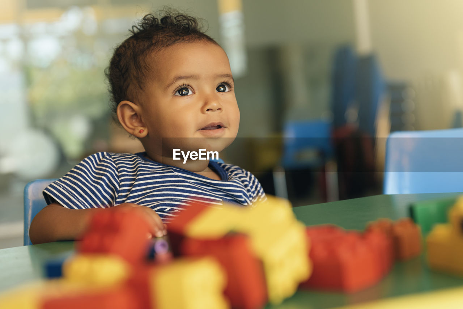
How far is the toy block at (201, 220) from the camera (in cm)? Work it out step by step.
Endpoints: (170, 219), (239, 223)
Real size ≈ 2.9 cm
Size in pixels = √((239 - 170)² + (223 - 219)²) = 69 px
Focal length ≈ 1020 px
Distance = focal length · real size / size in pixels = 1020 · 2.9 / 69 = 42.9 cm
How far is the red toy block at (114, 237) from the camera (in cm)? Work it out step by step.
Endpoints: (87, 228), (150, 241)
Real size ≈ 2.5 cm
Size in pixels = √((150 - 87)² + (241 - 228)²) = 64 px
Distance = focal length · real size / size in pixels = 1020 · 2.5 / 64 = 39.8 cm
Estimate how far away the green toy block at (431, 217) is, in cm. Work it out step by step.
Endpoints: (416, 223), (455, 197)
Real size ≈ 2.9 cm
Size in pixels = √((455 - 416)² + (223 - 197)²) = 47 px
Distance = focal length · real size / size in pixels = 1020 · 2.9 / 47 = 62.9 cm
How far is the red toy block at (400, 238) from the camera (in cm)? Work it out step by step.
Endpoints: (366, 229), (419, 229)
Real size ≈ 2.9 cm
Size in pixels = 419 - 366 = 53 px
Distance = focal length · real size / size in pixels = 1020 · 2.9 / 53 = 55.8 cm
